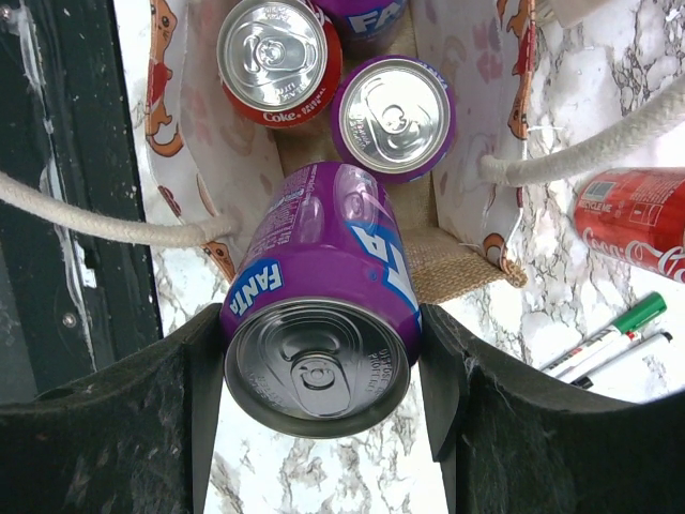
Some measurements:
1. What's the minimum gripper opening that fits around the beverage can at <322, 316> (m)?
around 0.06 m
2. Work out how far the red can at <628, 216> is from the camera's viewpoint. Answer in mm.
around 247 mm
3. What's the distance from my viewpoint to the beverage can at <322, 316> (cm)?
around 12 cm
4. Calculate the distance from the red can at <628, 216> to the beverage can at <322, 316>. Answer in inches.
around 9 in
